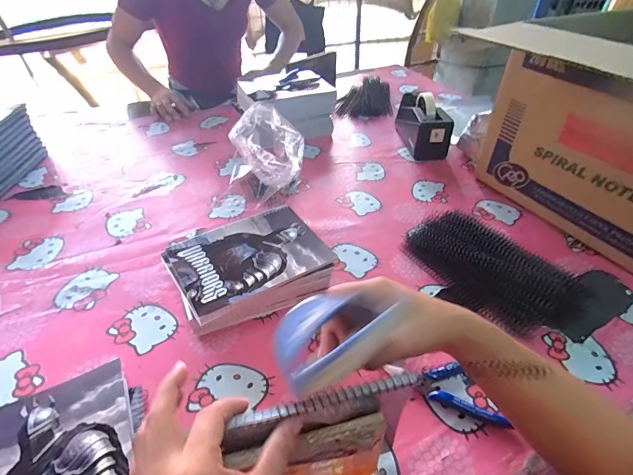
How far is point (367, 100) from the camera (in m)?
1.15
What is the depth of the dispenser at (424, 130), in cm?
91.3
